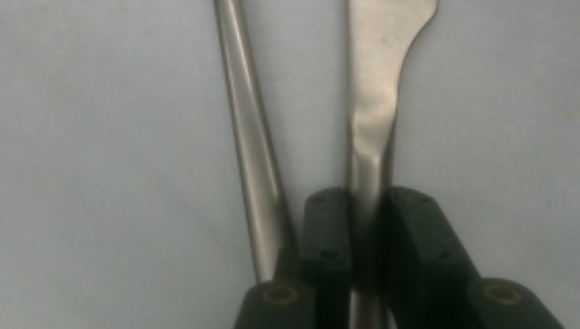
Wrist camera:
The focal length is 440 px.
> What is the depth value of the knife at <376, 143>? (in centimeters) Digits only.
9.3
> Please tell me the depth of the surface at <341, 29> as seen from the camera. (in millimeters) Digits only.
102
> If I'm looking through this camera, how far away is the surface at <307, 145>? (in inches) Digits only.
4.3
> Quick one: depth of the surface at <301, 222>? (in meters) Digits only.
0.107
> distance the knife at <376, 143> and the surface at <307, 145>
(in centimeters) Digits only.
2.2
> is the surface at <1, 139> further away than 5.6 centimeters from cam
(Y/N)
Y
